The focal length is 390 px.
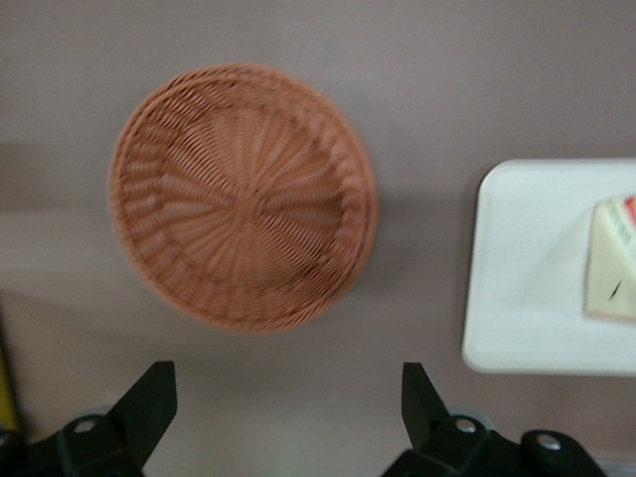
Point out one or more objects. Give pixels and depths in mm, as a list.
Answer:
- tray [526, 288]: 472 mm
- basket [243, 194]: 450 mm
- sandwich [611, 264]: 456 mm

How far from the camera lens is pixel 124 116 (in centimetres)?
44.8

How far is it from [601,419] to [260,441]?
476mm

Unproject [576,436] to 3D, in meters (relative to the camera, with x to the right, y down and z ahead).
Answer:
(0.354, 0.267, 0.531)

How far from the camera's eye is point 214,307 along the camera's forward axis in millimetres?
466

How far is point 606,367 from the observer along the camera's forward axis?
494 millimetres

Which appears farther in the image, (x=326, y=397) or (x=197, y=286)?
(x=326, y=397)

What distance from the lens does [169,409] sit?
14.2 centimetres

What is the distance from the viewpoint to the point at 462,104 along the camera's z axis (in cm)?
41.9

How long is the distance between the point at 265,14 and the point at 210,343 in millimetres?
411

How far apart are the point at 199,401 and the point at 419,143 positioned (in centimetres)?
46.6

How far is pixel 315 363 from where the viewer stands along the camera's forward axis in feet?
1.725

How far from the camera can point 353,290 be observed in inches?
19.30

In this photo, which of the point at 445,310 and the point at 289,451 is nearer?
the point at 445,310

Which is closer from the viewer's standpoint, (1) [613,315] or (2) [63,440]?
(2) [63,440]

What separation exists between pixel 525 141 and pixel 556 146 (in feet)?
0.116

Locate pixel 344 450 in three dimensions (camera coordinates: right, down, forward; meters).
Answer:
(0.035, 0.305, 0.566)

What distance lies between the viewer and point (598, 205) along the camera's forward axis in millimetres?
437
